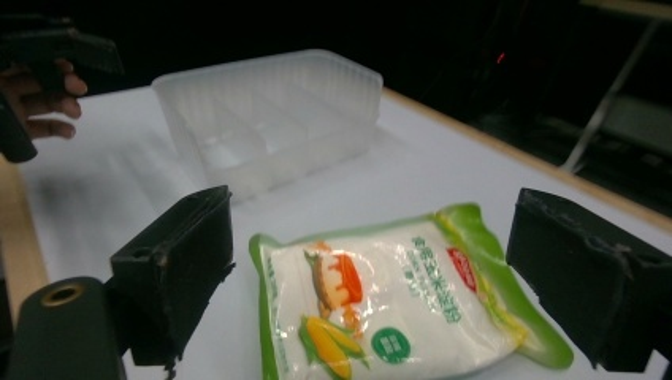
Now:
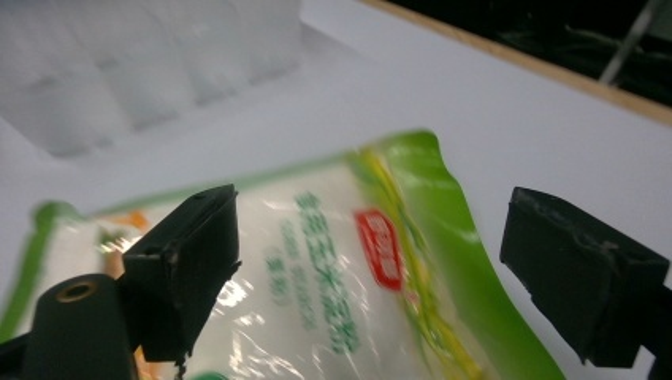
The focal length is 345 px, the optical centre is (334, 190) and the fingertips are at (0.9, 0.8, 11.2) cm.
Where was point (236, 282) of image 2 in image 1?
[390, 284]
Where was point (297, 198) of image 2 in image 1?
[414, 240]
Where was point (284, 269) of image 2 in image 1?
[414, 278]
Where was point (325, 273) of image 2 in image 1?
[436, 280]
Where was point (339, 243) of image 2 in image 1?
[441, 265]
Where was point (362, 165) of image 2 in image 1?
[439, 222]
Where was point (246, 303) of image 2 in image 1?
[396, 295]
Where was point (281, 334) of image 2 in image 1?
[418, 312]
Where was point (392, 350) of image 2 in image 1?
[478, 321]
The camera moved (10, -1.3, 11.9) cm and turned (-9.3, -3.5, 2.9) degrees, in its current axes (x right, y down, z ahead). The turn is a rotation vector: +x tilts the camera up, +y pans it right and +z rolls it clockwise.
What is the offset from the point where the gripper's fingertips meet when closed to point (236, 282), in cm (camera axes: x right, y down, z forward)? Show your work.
Same point in image 1: (390, 284)
Lens distortion: small
Without the rotation = (390, 284) rotated by (9.3, 3.5, -2.9) degrees = (413, 223)
Disparity in x = 413 - 236 = 177 px
Pixels from centre = 413 - 334 = 79 px
Depth = (focal length · move right - pixels from centre · move ahead) / disparity = (345 · 10 - 79 · 11.9) / 177 = (3450 - 940.1) / 177 = 2509.9 / 177 = 14.2 cm
Right of the camera = (x - centre x) · depth / focal length = (236 - 334) · 14.2 / 345 = -4.0 cm
Down from the camera = (y - centre y) · depth / focal length = (282 - 190) · 14.2 / 345 = 3.8 cm
Offset = (right, down, depth) - fingertips = (-4.0, 3.8, 14.2) - (0.9, 0.8, 11.2) = (-4.9, 3.0, 3.0) cm
If I closed now, would that point be between the fingertips? no
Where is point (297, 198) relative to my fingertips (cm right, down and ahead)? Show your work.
Same point in image 1: (414, 240)
Lens distortion: small
Without the rotation = (414, 240) rotated by (9.3, 3.5, -2.9) degrees = (437, 179)
Disparity in x = 437 - 297 = 140 px
Pixels from centre = 437 - 334 = 103 px
Depth = (focal length · move right - pixels from centre · move ahead) / disparity = (345 · 10 - 103 · 11.9) / 140 = (3450 - 1225.7) / 140 = 2224.3 / 140 = 15.9 cm
Right of the camera = (x - centre x) · depth / focal length = (297 - 334) · 15.9 / 345 = -1.7 cm
Down from the camera = (y - centre y) · depth / focal length = (198 - 190) · 15.9 / 345 = 0.4 cm
Offset = (right, down, depth) - fingertips = (-1.7, 0.4, 15.9) - (0.9, 0.8, 11.2) = (-2.6, -0.4, 4.7) cm
If I closed now, would that point be between the fingertips? no
